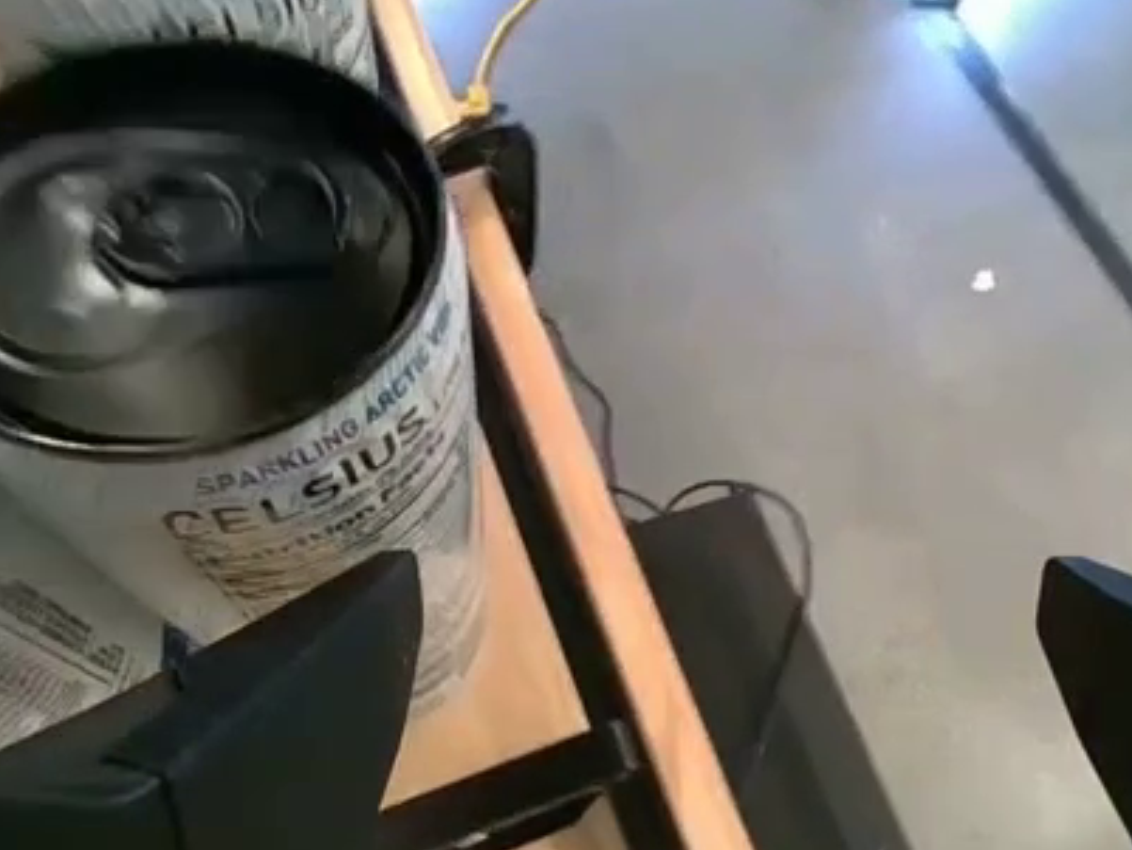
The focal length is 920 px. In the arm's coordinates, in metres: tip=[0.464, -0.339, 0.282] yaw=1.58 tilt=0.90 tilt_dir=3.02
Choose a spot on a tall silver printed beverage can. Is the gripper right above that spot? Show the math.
Tall silver printed beverage can: at (176, 264)
Going straight down, the gripper lands at: (639, 754)
Error right in the picture: about -0.064 m
Error up in the picture: about 0.021 m
Picture right, in the arm's axes = (cos(yaw), sin(yaw)) = (cos(1.58), sin(1.58)) = (-0.009, 1.000)
Picture up, in the arm's axes = (-sin(yaw), cos(yaw)) = (-1.000, -0.009)
Move = error right * picture right + error up * picture up = -0.064 * (-0.009, 1.000) + 0.021 * (-1.000, -0.009) = (-0.020, -0.064) m
New position = tip + move = (0.464, -0.339) + (-0.020, -0.064) = (0.444, -0.403) m
Distance to move = sqrt((-0.020)^2 + (-0.064)^2) = 0.067 m
Lined up (within 0.02 m)? 0.067 >= 0.02, so no
